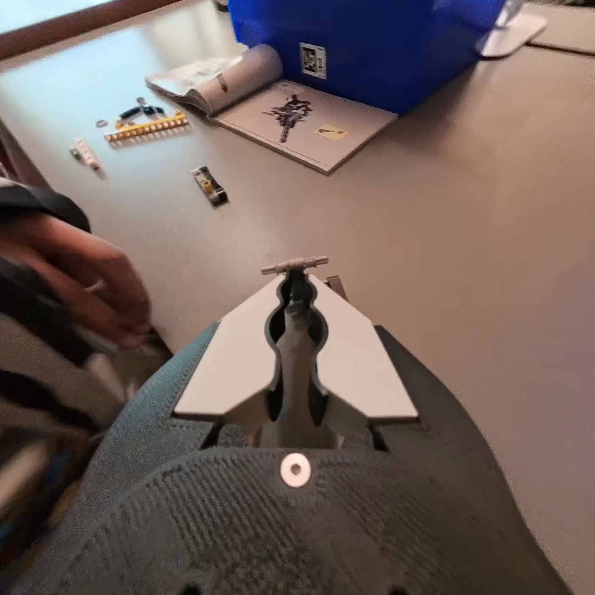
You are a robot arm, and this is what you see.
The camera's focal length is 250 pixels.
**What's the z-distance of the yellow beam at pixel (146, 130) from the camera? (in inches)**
12.3 in

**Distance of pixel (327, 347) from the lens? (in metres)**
0.084 m

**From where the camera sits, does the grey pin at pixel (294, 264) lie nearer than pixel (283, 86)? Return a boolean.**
true

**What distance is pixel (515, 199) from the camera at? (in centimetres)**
20.7 cm

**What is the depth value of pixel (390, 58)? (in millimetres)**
248 mm

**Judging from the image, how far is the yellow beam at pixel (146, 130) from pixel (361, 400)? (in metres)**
0.399 m

